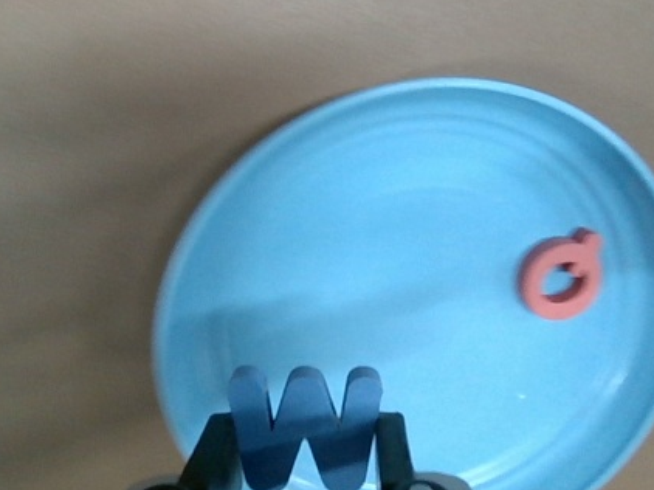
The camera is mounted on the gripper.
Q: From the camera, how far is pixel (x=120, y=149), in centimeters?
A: 20.9 cm
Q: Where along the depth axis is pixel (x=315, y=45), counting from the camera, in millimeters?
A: 203 mm
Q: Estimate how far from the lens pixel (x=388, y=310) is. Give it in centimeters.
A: 23.5 cm
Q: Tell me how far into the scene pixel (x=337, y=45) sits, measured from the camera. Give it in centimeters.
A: 20.3 cm
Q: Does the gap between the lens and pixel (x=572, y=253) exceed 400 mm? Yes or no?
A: No
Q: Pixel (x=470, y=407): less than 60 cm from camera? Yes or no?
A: Yes
